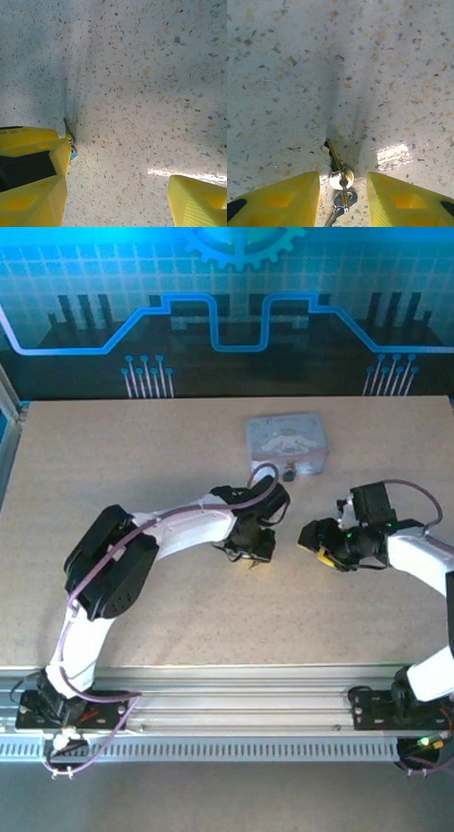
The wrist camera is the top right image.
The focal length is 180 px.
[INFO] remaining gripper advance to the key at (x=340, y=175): 0.007 m
